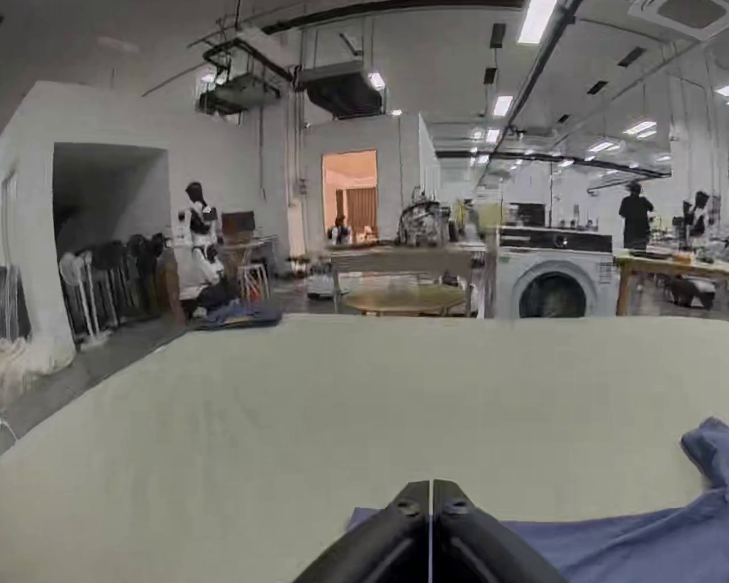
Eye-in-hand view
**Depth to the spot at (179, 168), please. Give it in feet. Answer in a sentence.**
Measured from the camera, the spot at (179, 168) is 14.7 feet away.

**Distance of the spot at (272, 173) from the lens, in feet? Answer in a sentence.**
From where the picture was taken, the spot at (272, 173) is about 19.7 feet away.

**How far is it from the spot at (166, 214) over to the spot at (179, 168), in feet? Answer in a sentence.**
The spot at (166, 214) and the spot at (179, 168) sit about 2.4 feet from each other.

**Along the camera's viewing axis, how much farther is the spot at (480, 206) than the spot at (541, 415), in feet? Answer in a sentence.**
Along the optical axis, the spot at (480, 206) is offset behind the spot at (541, 415) by 21.7 feet.

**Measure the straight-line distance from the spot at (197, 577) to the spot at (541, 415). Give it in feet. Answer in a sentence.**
distance from the spot at (197, 577) to the spot at (541, 415) is roughly 1.7 feet

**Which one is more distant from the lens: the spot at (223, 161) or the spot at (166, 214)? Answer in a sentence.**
Of the pair the spot at (223, 161) and the spot at (166, 214), the one farther out is the spot at (223, 161).

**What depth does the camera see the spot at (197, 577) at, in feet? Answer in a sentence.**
The distance from the camera to the spot at (197, 577) is 0.7 feet.

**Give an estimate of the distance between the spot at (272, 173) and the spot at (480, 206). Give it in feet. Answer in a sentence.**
The vector from the spot at (272, 173) to the spot at (480, 206) has a length of 14.7 feet.

